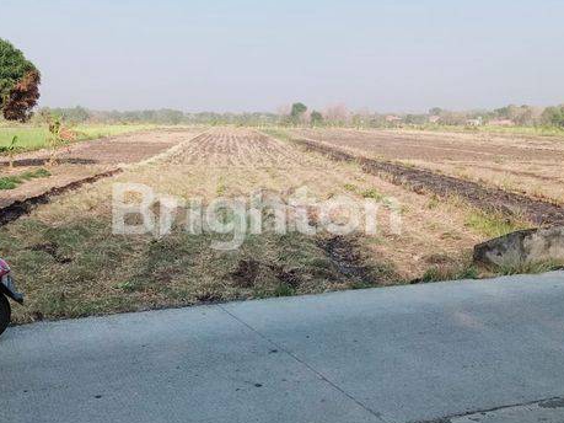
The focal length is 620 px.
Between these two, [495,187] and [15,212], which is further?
[495,187]

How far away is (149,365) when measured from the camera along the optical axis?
3.95m

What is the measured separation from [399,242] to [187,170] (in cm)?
1414

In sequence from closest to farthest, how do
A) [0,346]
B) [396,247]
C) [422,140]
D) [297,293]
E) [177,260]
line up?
[0,346] → [297,293] → [177,260] → [396,247] → [422,140]

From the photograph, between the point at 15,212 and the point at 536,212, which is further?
the point at 536,212

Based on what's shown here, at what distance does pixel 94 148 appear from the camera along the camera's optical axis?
37.0 metres

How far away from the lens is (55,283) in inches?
264

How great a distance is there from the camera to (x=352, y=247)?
9525 millimetres

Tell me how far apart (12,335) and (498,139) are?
205ft

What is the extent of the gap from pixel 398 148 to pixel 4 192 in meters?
33.6

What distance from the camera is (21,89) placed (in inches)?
788

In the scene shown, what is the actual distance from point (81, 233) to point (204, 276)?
3593 millimetres

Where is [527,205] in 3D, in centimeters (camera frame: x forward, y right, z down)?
(1517, 595, -13)

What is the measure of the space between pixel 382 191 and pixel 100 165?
12.0 meters

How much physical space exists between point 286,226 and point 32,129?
51.9 metres

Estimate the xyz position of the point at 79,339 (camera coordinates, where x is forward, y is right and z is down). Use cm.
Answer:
(442, -148, 94)

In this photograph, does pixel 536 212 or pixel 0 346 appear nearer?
pixel 0 346

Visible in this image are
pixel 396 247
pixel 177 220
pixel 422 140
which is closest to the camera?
pixel 396 247

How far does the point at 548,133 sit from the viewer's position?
256 feet

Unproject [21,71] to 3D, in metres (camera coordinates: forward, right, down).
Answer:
(20.01, -8.60, -4.61)

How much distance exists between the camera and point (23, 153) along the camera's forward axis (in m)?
29.7

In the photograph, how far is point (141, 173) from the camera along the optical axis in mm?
20661

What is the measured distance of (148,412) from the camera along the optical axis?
10.7ft
